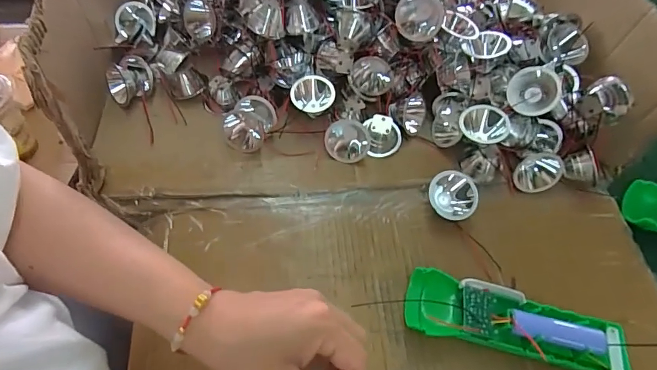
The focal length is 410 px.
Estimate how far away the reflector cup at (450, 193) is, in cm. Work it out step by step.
Edges: (453, 169), (453, 222)
Real size ≈ 4.7 cm
Size in the image = 222 - 169 = 53 px
Depth = focal length × real size / size in the image = 410 × 4.7 / 53 = 36.4 cm
